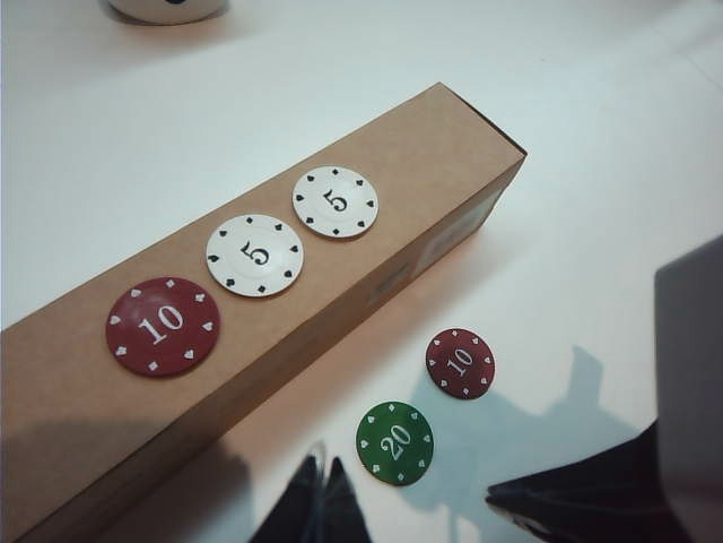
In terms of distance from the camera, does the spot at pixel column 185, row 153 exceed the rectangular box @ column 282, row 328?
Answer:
Yep
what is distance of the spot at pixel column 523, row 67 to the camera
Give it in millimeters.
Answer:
The depth is 408 millimeters.
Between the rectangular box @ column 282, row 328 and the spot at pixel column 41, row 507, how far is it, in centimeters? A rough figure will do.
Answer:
My estimate is 9 centimeters.
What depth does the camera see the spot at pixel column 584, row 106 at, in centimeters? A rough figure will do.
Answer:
I'd estimate 40 centimeters.
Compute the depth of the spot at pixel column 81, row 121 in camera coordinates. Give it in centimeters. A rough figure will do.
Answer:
30 centimeters from the camera.
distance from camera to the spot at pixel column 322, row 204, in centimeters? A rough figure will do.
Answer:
23 centimeters or so.
